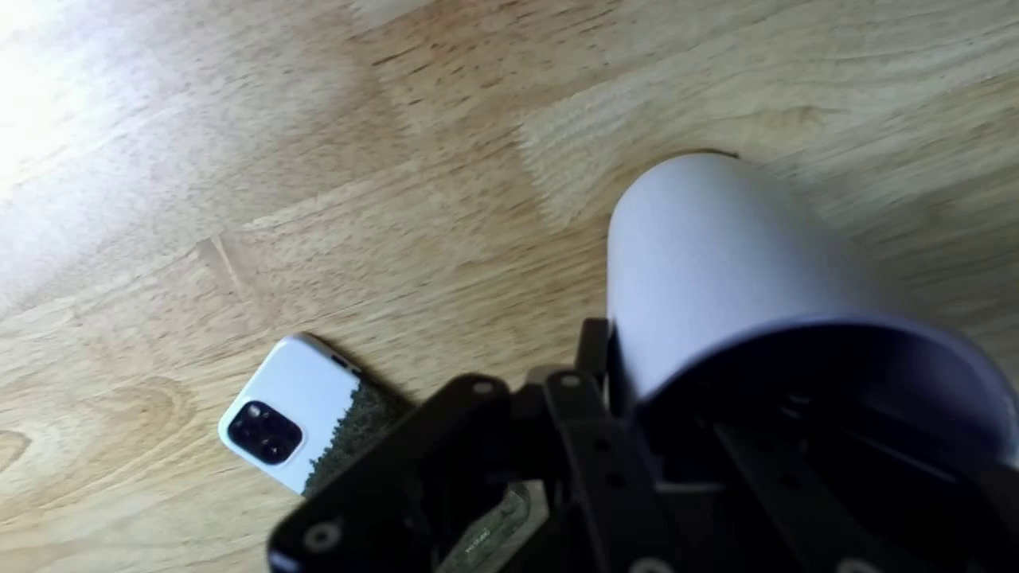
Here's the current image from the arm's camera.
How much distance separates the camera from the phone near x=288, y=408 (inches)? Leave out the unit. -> 10.9
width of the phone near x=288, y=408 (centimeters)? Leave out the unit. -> 4.6
